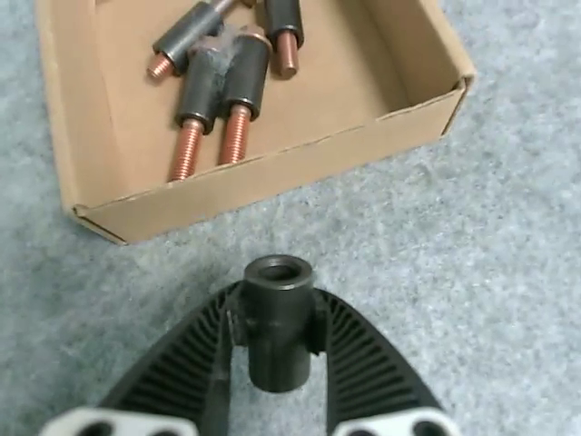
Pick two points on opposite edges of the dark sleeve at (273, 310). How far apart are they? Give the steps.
Real span ~ 4.0 cm
Edges: (267, 255), (284, 391)
Span in the image = sqrt((284 - 267)**2 + (391 - 255)**2) = 137 px
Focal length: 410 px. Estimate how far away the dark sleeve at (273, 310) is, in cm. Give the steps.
Distance from the camera = focal length * real span / span in the image = 410 * 4.0 / 137 = 12.0 cm
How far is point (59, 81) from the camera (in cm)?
15.9
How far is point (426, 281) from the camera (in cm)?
15.8
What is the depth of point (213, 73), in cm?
18.4
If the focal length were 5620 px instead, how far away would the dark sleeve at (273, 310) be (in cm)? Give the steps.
Distance from the camera = focal length * real span / span in the image = 5620 * 4.0 / 137 = 164.1 cm
